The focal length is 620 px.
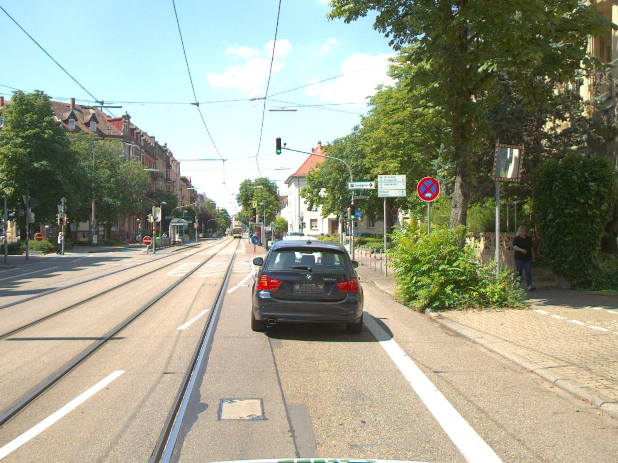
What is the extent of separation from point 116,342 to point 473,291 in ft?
25.2

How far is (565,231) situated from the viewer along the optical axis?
51.3ft

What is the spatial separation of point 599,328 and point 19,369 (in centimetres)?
846

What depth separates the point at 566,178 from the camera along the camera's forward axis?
15.5m

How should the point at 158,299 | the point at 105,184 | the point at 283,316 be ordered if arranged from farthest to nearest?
1. the point at 105,184
2. the point at 158,299
3. the point at 283,316

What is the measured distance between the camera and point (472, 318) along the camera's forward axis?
12.0m

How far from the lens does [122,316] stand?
1154 centimetres

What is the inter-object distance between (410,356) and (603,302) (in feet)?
22.6

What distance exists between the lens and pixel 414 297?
14.6 meters

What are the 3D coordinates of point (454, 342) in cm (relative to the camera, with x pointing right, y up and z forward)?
(220, -161, 954)

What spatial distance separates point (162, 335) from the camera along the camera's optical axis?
935 cm

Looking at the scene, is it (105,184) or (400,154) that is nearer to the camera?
(400,154)

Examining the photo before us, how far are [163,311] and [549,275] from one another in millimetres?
12022

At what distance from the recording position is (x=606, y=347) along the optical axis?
28.1 feet

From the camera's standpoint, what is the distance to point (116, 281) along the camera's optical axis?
2017 cm

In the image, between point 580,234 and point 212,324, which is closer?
point 212,324

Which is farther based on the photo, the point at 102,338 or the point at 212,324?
the point at 212,324

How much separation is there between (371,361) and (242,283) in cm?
1229

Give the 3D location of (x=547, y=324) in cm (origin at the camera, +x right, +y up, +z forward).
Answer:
(407, -151, 1075)

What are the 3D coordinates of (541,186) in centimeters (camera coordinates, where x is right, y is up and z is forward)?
(596, 111, 1616)

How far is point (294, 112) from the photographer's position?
3770 cm

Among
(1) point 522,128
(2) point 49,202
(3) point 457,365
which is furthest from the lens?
(2) point 49,202

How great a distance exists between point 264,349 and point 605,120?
15696 millimetres
